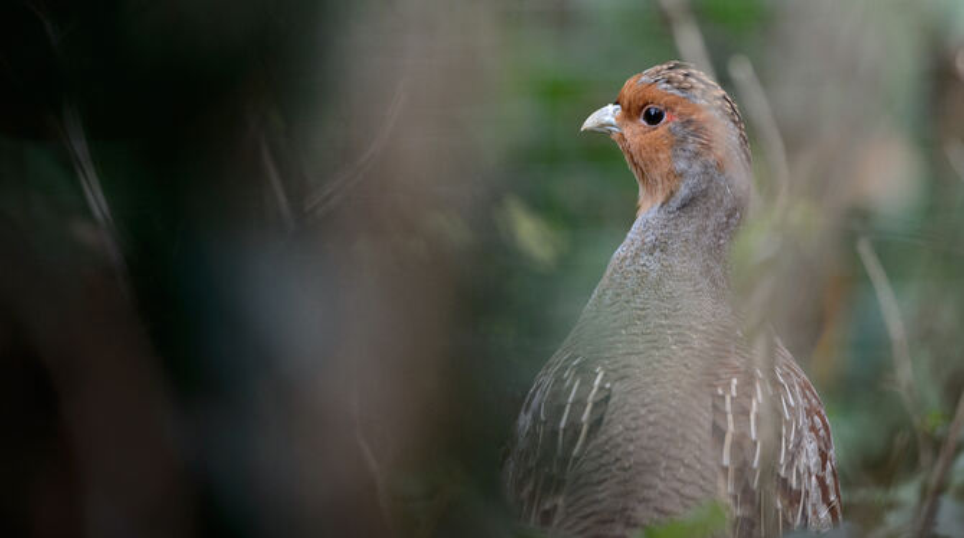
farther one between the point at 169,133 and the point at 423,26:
The point at 423,26.
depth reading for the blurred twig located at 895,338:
17.9 inches.
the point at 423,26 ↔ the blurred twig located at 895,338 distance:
7.7 inches.
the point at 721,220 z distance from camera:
20.4 inches.
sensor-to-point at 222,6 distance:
15.9 inches.
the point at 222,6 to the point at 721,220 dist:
8.1 inches.
